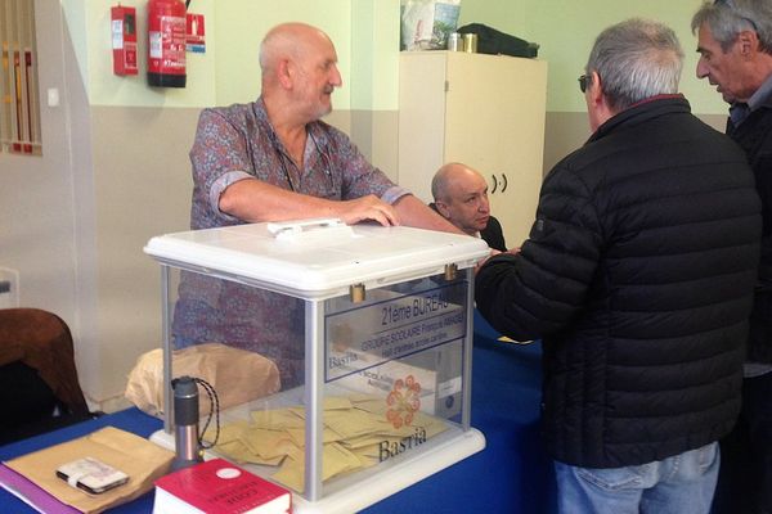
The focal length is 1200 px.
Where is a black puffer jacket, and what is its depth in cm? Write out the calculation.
Position in the image: (636, 287)
Endpoints: (610, 467), (667, 97)
Span in pixels = √((667 - 610)² + (467 - 97)²) = 374 px
True span ≈ 73.2 cm
Distance from the camera = focal length · true span / span in pixels = 1200 · 73.2 / 374 = 234.9 cm
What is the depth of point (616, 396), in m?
2.351
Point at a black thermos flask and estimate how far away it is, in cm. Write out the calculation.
Position in the image: (185, 423)
Endpoints: (185, 375), (185, 467)
Span in pixels = 467 - 375 = 92 px
True span ≈ 16.1 cm
Distance from the camera = focal length · true span / span in pixels = 1200 · 16.1 / 92 = 210.0 cm
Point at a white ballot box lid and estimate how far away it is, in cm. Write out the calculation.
Position in the image: (317, 255)
Endpoints: (144, 249), (487, 255)
Span in pixels = √((487 - 144)² + (255 - 249)²) = 343 px
True span ≈ 62.3 cm
Distance from the camera = focal length · true span / span in pixels = 1200 · 62.3 / 343 = 218.0 cm
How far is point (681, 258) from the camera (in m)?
2.311
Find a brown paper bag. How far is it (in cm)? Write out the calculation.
Position in the image: (207, 366)
Endpoints: (129, 379), (278, 372)
Span in pixels = √((278 - 129)² + (379 - 372)²) = 149 px
True span ≈ 29.0 cm
Distance from the camera = focal length · true span / span in pixels = 1200 · 29.0 / 149 = 233.6 cm
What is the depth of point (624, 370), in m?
2.341
